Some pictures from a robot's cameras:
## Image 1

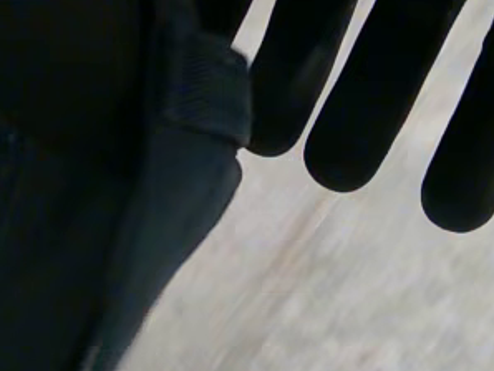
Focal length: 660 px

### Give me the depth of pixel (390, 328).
0.710 m

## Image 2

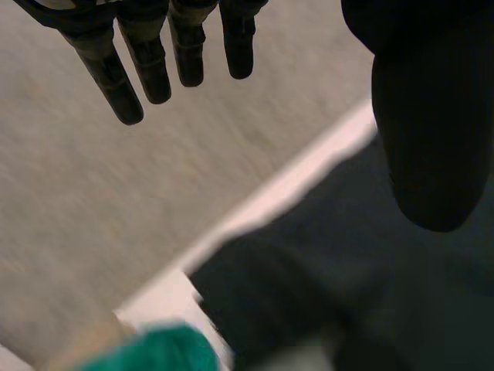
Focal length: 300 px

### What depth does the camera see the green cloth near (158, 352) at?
0.259 m

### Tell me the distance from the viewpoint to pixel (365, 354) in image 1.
0.703 m

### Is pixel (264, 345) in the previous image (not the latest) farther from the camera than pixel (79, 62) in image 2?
yes

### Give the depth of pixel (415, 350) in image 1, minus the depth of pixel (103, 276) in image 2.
0.114 m

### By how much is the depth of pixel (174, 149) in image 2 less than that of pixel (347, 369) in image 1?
0.104 m

